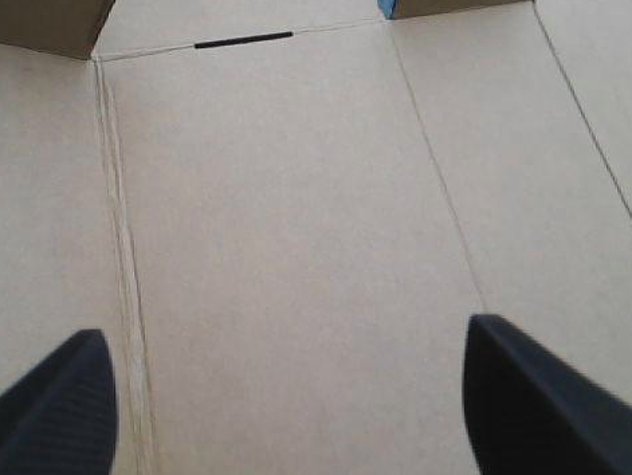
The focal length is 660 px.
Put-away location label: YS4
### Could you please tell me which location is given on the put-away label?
The put-away location is YS4.

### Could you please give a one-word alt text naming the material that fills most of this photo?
Cardboard

### Tell me if the surface at (628, 201) is farther away than the surface at (196, 353). Return a boolean.
true

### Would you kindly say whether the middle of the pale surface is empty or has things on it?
It is empty

### Say the depth of the surface at (483, 240). Use a full sentence.
In this image, the depth of the surface at (483, 240) is roughly 364 mm.

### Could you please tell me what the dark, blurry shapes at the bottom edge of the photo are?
The gripper's fingers

### The surface at (526, 43) or the box at (287, 244): which one is nearer the camera? Use a full sentence.
Comparing the surface at (526, 43) with the box at (287, 244), the nearer to the camera is the box at (287, 244).

